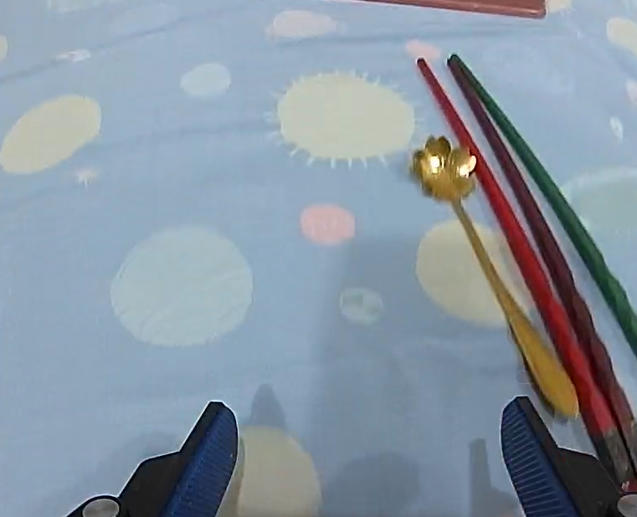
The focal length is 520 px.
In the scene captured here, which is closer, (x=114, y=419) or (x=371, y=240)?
(x=114, y=419)

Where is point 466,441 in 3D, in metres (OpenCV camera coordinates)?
(0.043, 0.054, 0.140)

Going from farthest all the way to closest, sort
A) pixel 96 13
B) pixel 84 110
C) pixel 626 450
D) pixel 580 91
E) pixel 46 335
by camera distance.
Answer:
pixel 96 13
pixel 580 91
pixel 84 110
pixel 46 335
pixel 626 450

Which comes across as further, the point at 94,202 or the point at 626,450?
the point at 94,202

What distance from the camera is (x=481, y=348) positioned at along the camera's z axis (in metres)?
0.159

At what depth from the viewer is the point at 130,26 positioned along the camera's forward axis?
0.266 m

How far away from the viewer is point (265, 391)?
148mm

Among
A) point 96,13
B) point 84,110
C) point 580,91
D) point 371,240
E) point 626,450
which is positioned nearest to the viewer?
point 626,450

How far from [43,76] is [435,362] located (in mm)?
241

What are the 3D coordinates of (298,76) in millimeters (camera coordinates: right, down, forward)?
(-11, -88, 238)

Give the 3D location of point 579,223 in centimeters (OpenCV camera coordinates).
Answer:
(10.5, -1.5, 18.9)

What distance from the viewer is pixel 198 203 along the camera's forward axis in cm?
18.9

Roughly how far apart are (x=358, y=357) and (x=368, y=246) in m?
0.043

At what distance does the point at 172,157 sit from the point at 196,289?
0.065m

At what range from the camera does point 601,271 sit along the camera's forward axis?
0.176 meters

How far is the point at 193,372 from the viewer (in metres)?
0.150

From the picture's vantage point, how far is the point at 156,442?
137mm

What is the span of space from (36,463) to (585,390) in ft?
0.567

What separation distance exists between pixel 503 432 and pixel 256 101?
174 mm

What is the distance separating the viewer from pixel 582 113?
0.238 meters

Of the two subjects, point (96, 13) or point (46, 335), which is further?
point (96, 13)

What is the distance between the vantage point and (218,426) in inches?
4.23

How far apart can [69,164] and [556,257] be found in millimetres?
200
